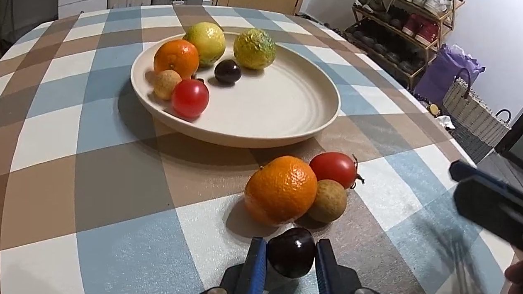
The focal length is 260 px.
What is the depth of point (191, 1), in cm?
131.9
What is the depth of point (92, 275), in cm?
9.6
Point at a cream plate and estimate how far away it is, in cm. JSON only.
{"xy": [284, 103], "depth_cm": 24.3}
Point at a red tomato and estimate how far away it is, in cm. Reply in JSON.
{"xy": [190, 98], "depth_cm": 17.2}
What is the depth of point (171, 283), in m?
0.112
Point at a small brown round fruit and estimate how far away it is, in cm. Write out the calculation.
Position in the image: (328, 206)
Edge pixels: (322, 222), (336, 181)
Size in the image = √((336 - 322)² + (222 - 181)²) = 43 px
True size ≈ 2.7 cm
Distance from the camera = focal length × true size / size in the image = 260 × 2.7 / 43 = 16.3 cm
